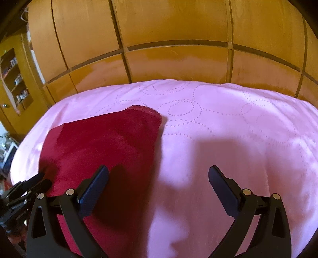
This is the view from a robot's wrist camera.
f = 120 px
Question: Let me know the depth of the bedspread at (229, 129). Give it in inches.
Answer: 7.6 inches or so.

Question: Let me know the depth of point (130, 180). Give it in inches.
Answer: 5.2 inches or so.

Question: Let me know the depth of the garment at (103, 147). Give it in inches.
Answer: 6.1 inches or so.

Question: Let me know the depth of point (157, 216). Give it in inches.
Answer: 4.8 inches or so.

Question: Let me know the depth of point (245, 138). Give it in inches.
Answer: 6.8 inches or so.

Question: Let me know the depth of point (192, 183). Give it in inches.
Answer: 5.6 inches or so.

